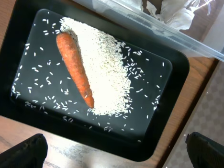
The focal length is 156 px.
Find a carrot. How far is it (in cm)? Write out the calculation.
Location: (75, 69)
Endpoints: (61, 32), (93, 107)
Size in the image = √((93 - 61)² + (107 - 32)²) = 82 px
True size ≈ 13.1 cm
Distance from the camera = focal length · true size / size in the image = 156 · 13.1 / 82 = 24.9 cm
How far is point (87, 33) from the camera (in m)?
0.261
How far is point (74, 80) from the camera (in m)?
0.255
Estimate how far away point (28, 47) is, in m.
0.258
